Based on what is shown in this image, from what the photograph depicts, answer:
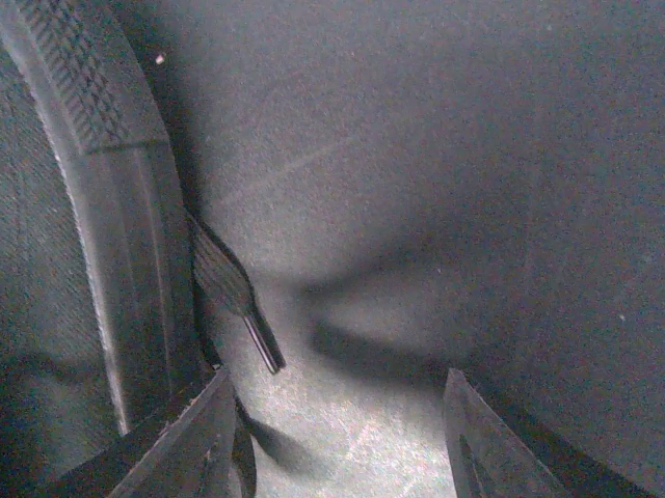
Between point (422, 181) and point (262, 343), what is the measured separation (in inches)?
2.53

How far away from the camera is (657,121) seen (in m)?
0.077

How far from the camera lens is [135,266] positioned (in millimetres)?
95

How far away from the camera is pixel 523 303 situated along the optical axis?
3.57 inches

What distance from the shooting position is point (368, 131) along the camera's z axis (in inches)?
3.86

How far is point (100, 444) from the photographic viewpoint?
0.103m

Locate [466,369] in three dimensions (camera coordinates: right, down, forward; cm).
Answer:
(3.3, 2.9, 9.8)

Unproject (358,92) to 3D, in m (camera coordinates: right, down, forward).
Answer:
(0.007, -0.038, 0.097)

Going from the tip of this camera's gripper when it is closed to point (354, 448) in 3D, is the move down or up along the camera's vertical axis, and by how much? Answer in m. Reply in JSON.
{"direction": "down", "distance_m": 0.022}

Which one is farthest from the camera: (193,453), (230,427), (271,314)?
(271,314)

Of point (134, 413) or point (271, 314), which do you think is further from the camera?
point (271, 314)

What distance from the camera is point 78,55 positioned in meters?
0.085

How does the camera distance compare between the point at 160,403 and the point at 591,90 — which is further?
the point at 160,403

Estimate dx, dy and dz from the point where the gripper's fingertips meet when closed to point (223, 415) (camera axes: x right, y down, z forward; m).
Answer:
(-0.025, 0.002, -0.009)

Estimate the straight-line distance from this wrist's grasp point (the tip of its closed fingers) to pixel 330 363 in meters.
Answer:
0.016

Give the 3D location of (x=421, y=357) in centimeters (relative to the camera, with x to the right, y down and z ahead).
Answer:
(2.3, 2.7, 10.2)

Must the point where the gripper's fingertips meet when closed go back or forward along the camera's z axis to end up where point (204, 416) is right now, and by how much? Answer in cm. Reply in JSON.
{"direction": "back", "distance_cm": 2.1}

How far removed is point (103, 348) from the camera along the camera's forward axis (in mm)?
94

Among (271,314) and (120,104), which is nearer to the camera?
(120,104)

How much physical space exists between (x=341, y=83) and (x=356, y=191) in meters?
0.026

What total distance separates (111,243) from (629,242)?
110 millimetres

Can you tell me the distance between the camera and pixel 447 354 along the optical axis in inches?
3.90

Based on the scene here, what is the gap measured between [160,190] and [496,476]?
3.64 inches

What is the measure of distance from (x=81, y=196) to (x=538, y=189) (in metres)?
0.097

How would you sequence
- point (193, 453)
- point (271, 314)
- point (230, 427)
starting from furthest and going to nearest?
1. point (271, 314)
2. point (230, 427)
3. point (193, 453)

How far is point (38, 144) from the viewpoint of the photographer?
0.282 ft

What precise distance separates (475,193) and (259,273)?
6.1 cm
